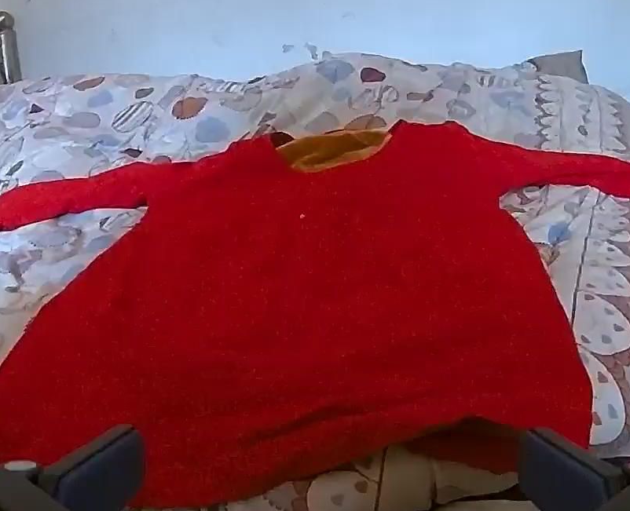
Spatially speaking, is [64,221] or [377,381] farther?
[64,221]

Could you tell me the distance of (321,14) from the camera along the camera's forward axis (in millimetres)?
1686

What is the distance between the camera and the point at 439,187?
0.562 metres

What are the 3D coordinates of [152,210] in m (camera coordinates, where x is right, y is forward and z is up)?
(-0.178, 0.624, 0.050)

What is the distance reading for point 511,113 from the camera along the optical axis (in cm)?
81.6

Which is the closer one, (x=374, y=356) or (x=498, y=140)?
(x=374, y=356)

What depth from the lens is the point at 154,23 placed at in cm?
182.0

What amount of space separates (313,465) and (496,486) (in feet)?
0.307

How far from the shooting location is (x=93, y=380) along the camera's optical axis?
0.351m

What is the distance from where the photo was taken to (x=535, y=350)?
26.4 centimetres

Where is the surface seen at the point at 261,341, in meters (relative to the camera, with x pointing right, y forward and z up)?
(-0.031, 0.335, -0.050)

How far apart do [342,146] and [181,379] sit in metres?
0.445

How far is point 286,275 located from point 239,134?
0.518 m

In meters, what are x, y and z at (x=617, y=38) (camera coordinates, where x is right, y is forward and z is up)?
(0.887, 1.476, 0.657)

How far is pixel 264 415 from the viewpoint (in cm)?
28.7

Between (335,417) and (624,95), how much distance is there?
1.659m

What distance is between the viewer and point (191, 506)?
0.284m

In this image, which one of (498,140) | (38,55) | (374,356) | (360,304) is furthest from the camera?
(38,55)

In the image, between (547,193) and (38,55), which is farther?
(38,55)

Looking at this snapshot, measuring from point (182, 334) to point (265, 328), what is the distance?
0.057 metres

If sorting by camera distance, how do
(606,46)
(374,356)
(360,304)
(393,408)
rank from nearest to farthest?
(393,408) → (374,356) → (360,304) → (606,46)

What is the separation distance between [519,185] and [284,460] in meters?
0.430

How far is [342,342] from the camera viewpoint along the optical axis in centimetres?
31.1
